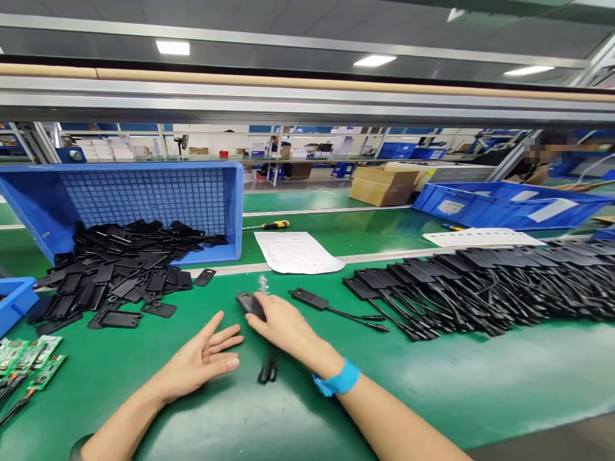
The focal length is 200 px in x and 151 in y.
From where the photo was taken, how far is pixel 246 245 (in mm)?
656

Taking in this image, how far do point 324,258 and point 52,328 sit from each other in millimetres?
669

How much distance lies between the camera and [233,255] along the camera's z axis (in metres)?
0.555

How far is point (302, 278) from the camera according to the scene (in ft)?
1.796

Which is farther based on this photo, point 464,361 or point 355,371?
point 464,361

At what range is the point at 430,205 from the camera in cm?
132.1

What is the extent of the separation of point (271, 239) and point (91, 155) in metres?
3.710

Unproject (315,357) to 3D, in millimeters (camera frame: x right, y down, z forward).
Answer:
(8, 221, 288)

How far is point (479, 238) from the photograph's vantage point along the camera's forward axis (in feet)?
3.446

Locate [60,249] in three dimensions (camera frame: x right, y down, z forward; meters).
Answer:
(-0.588, 0.063, 0.320)

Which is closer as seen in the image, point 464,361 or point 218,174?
point 464,361

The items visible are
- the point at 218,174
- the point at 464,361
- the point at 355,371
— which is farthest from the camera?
the point at 218,174

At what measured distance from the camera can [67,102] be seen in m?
0.188

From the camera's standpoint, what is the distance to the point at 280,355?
1.119ft

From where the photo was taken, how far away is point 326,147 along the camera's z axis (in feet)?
17.874

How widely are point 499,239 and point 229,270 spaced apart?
1.003 metres

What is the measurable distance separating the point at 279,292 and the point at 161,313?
264mm

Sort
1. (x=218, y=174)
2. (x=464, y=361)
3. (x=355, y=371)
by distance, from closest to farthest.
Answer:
(x=355, y=371) → (x=464, y=361) → (x=218, y=174)

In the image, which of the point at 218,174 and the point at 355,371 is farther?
the point at 218,174

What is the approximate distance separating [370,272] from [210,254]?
424 millimetres

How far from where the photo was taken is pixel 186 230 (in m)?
0.583

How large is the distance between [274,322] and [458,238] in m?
0.910

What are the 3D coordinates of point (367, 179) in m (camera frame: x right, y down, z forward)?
(0.288, -0.362, 1.297)
